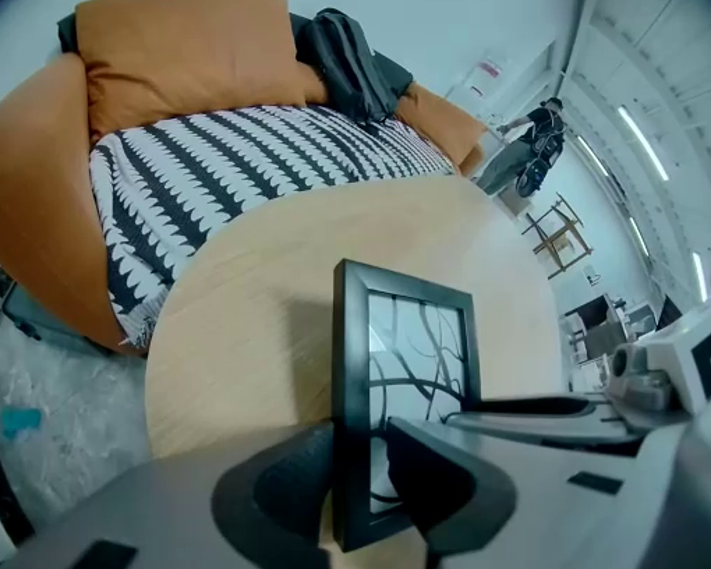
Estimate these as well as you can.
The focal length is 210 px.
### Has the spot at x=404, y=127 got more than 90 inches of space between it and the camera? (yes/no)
No.

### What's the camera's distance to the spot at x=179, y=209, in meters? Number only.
0.217

